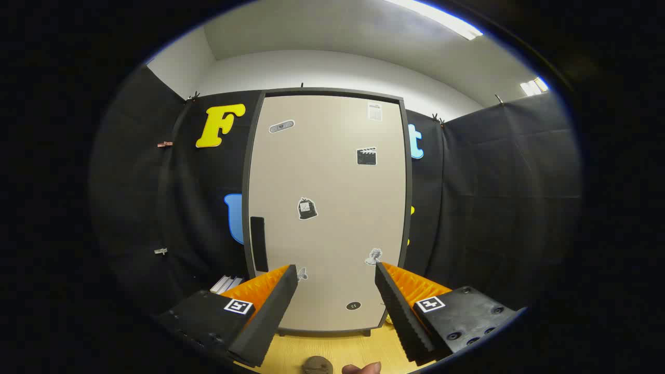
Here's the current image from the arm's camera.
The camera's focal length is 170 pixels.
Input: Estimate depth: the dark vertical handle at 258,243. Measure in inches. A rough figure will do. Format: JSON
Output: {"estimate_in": 13}
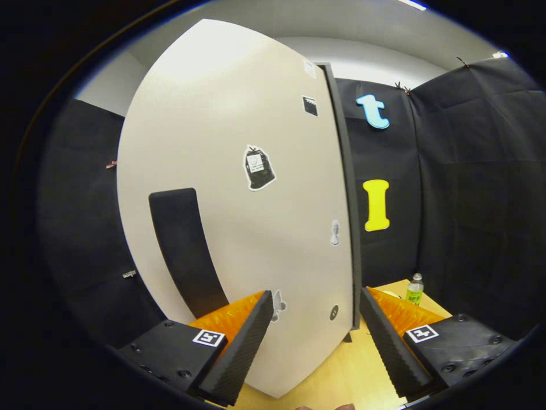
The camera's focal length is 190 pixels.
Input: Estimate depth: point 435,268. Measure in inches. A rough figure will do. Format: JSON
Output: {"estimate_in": 29}
